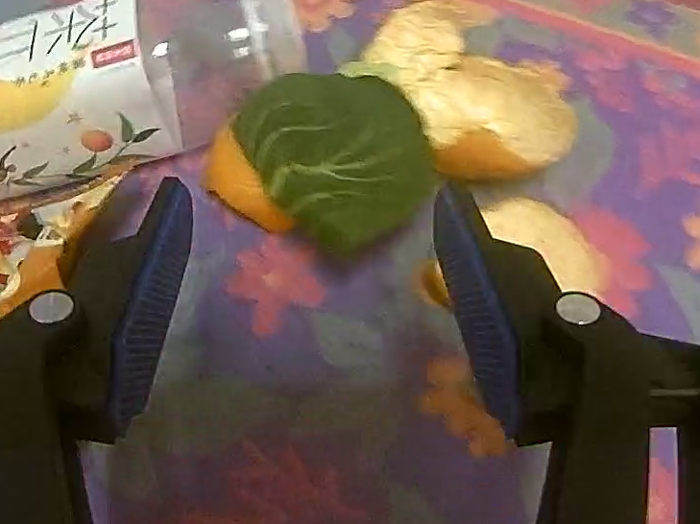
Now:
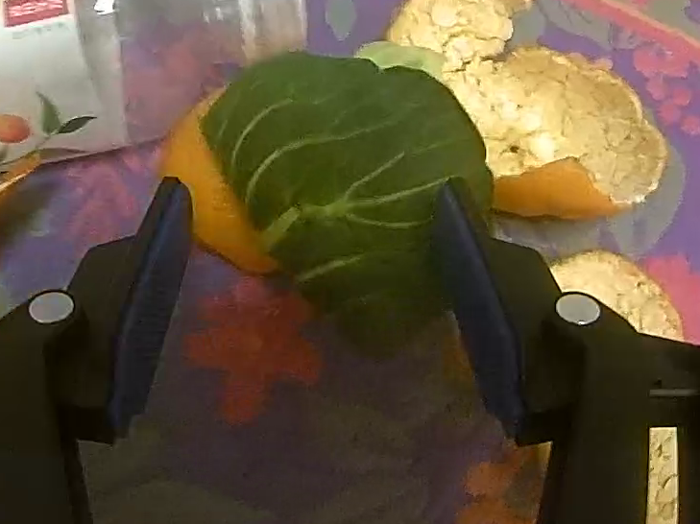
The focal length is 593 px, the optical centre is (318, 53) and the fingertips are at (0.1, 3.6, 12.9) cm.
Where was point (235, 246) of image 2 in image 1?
[261, 212]
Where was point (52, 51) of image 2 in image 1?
[126, 83]
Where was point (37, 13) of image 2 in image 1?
[115, 58]
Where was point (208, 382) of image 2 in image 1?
[242, 308]
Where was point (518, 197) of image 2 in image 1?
[455, 161]
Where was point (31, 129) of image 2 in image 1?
[113, 140]
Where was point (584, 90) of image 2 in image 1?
[508, 83]
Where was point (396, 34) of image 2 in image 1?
[369, 55]
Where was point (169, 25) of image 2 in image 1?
[207, 62]
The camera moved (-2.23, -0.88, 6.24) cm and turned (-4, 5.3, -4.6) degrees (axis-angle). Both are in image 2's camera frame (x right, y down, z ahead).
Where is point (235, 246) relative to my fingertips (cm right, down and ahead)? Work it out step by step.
Same point in image 1: (261, 212)
Lens distortion: small
With the camera's turn undone = (261, 212) rotated by (4, -5.3, 4.6) degrees = (195, 163)
Shift in y = 163 - 246 = -83 px
Pixels from centre = 163 - 53 = 110 px
Depth = (focal length * move down - pixels from centre * move ahead) / shift = (593 * (-0.88) - 110 * 6.24) / (-83) = (-521.84 - 686.4) / (-83) = -1208.24 / (-83) = 14.6 cm
Right of the camera: about -2.1 cm
Down from the camera: about 5.0 cm
From the fingertips = (right, down, depth) - fingertips = (-2.1, 5.0, 14.6) - (0.1, 3.6, 12.9) = (-2.2, 1.4, 1.7) cm
Would the fingertips close on that exact spot? maybe
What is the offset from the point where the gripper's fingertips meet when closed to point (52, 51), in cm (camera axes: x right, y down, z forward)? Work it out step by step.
Same point in image 1: (126, 83)
Lens distortion: noticeable, but triangulation still works here
With the camera's turn undone = (126, 83) rotated by (4, -5.3, 4.6) degrees = (63, 24)
Shift in y = 24 - 51 = -27 px
Pixels from centre = 24 - 53 = -29 px
Depth = (focal length * move down - pixels from centre * move ahead) / shift = (593 * (-0.88) - (-29) * 6.24) / (-27) = (-521.84 - (-180.96)) / (-27) = -340.88 / (-27) = 12.6 cm
Right of the camera: about -6.1 cm
Down from the camera: about -0.1 cm
From the fingertips = (right, down, depth) - fingertips = (-6.1, -0.1, 12.6) - (0.1, 3.6, 12.9) = (-6.2, -3.7, -0.3) cm
Would the fingertips close on that exact spot? no
